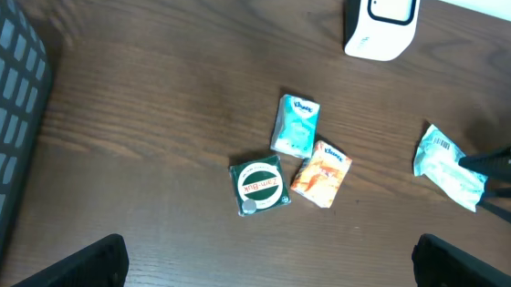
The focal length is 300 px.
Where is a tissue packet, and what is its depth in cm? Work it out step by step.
Pixel: (461, 182)
Edges: (418, 146), (484, 189)
Size in pixels = √((484 − 418)² + (189 − 146)²) = 79 px
Real size ≈ 11.3 cm
Distance from the camera = focal length × real size / size in pixels = 300 × 11.3 / 79 = 42.9 cm
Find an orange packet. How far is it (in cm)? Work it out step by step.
Pixel: (318, 179)
Edges: (309, 198), (336, 150)
Size in pixels = √((336 − 309)² + (198 − 150)²) = 55 px
Real size ≈ 7.3 cm
Distance from the camera = focal length × real size / size in pixels = 300 × 7.3 / 55 = 39.8 cm
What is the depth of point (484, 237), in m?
0.45
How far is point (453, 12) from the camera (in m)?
0.52
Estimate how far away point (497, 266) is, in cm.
44.3
